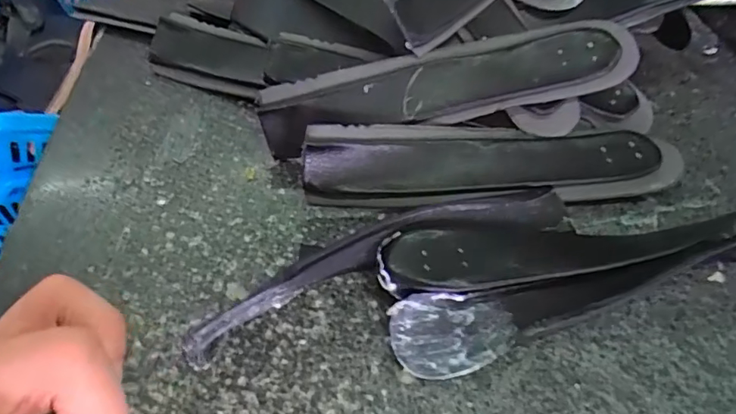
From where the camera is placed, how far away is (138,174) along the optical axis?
0.734ft

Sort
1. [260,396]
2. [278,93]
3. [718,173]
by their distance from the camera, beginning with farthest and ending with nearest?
[718,173] > [278,93] > [260,396]

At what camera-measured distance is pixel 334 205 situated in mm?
214

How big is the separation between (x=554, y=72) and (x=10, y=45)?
2.822 ft

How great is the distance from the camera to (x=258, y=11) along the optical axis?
0.273 metres

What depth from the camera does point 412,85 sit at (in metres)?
0.224

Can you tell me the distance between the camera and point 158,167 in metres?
0.228

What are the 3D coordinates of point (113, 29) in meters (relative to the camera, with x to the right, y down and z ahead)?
(-0.151, -0.105, 0.293)

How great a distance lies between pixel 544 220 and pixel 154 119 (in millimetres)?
192

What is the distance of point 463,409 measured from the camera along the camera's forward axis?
0.166m

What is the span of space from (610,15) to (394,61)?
0.102 m

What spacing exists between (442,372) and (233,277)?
3.41 inches

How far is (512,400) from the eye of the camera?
0.553 feet

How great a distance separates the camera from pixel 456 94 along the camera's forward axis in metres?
0.225

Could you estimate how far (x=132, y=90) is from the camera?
26.5 centimetres

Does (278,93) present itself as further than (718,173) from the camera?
No

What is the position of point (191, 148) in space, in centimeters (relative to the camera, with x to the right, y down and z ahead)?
(-8.5, -2.8, 23.8)

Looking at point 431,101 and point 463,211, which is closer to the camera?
point 463,211

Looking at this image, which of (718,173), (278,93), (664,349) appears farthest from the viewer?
(718,173)

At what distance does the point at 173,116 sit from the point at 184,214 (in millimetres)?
67

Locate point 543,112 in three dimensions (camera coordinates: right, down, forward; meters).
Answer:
(0.080, -0.043, 0.228)

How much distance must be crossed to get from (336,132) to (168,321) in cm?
9.7

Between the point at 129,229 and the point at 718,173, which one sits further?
the point at 718,173
